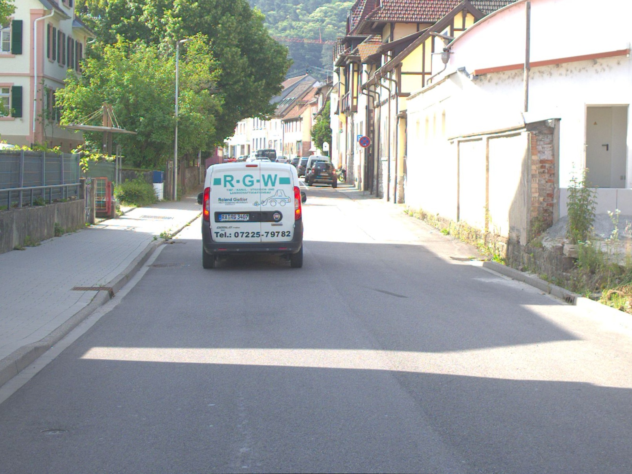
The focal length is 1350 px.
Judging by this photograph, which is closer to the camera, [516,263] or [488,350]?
[488,350]

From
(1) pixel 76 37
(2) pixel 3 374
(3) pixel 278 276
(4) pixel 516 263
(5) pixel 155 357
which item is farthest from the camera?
(1) pixel 76 37

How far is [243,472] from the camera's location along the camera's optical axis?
760 cm

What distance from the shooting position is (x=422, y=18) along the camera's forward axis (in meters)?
60.5

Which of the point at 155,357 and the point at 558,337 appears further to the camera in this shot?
the point at 558,337

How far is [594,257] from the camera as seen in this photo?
1970cm

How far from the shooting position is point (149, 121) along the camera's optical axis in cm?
5465

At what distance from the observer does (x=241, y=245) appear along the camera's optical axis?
74.2 ft

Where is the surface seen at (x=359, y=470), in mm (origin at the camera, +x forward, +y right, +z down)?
(7685, 246, 1316)

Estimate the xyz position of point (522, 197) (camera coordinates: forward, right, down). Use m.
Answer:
(25.51, 3.90, -0.74)

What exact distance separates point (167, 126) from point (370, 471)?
154ft

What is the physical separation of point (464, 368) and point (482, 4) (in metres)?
45.5

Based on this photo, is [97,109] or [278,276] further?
[97,109]

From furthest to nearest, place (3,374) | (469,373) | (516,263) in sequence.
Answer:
(516,263) > (469,373) > (3,374)

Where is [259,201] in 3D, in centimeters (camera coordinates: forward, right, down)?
(2261, -94, -59)

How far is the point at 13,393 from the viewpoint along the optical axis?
10680mm

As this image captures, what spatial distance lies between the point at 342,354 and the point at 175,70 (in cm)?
4367

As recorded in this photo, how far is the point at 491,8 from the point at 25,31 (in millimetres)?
24234

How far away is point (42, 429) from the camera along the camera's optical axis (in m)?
9.08

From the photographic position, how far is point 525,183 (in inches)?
989

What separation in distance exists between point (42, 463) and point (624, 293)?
11.9m

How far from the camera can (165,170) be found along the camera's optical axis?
178 ft

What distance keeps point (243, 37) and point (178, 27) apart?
10.7 ft
